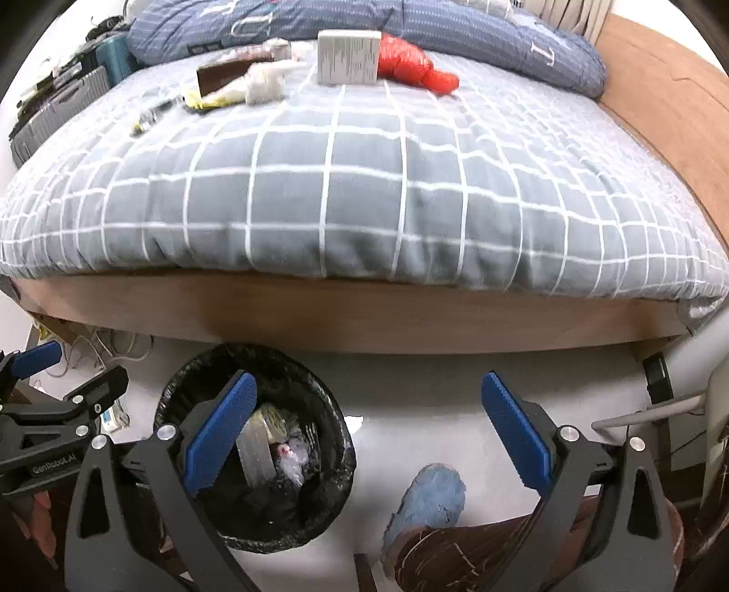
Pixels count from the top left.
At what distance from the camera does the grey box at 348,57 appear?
Approx. 22.8 cm

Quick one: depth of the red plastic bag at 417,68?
Approx. 24.6 cm

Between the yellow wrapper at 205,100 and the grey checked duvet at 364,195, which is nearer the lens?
The grey checked duvet

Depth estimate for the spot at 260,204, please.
Approx. 15.8 cm

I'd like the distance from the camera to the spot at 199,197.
Approx. 15.3 cm

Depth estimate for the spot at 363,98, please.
Approx. 21.5 cm

